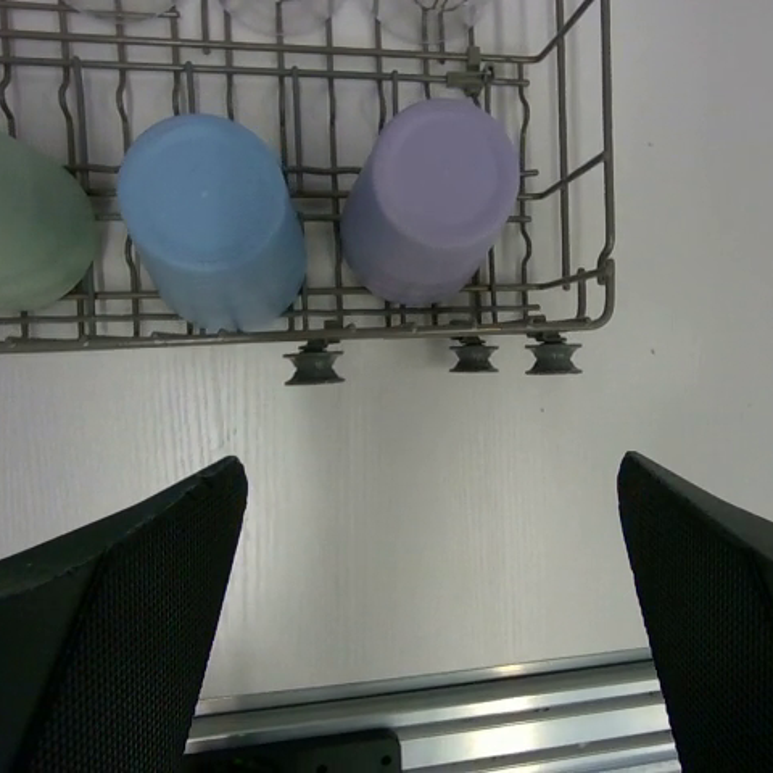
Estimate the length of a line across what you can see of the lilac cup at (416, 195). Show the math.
True size ~ 5.9 cm
Edge pixels: (365, 168), (496, 237)
Apparent size = sqrt((496 - 365)**2 + (237 - 168)**2) = 148 px
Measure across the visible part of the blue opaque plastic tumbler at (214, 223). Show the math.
True size ~ 5.8 cm
Edge pixels: (138, 248), (289, 199)
Apparent size = sqrt((289 - 138)**2 + (248 - 199)**2) = 159 px
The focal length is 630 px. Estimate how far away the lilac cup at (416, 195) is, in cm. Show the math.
Distance = focal length * true size / apparent size = 630 * 5.9 / 148 = 25.1 cm
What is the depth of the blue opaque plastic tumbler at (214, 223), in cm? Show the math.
Distance = focal length * true size / apparent size = 630 * 5.8 / 159 = 23.0 cm
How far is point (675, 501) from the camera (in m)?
0.109
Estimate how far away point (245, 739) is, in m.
0.385
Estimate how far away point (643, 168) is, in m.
0.414
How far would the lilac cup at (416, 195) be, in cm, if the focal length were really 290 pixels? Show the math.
Distance = focal length * true size / apparent size = 290 * 5.9 / 148 = 11.6 cm
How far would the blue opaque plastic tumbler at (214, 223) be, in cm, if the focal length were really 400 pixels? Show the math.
Distance = focal length * true size / apparent size = 400 * 5.8 / 159 = 14.6 cm
